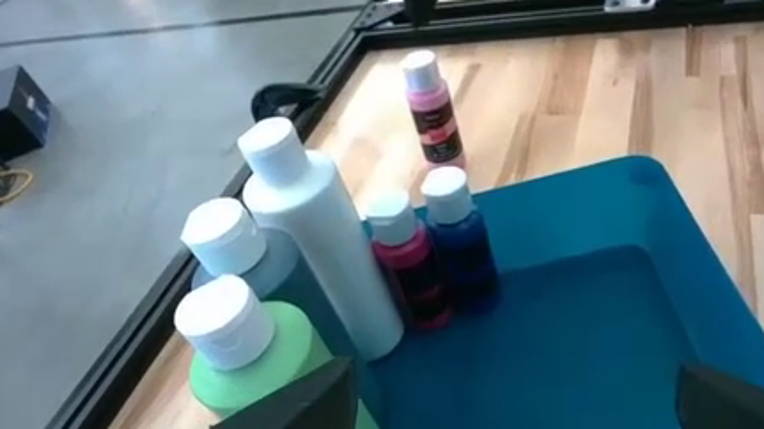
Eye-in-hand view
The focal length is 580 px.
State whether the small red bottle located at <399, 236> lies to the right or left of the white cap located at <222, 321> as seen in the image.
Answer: right
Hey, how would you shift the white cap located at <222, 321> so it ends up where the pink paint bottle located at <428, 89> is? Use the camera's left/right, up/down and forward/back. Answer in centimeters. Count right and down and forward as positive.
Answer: +5.3, -16.1, +24.7
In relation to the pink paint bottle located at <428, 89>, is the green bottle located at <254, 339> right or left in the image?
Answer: left
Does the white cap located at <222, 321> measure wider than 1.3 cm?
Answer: Yes
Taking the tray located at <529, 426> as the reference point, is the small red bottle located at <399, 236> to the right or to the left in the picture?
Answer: left
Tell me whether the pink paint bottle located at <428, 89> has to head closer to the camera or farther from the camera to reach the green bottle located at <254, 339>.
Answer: closer
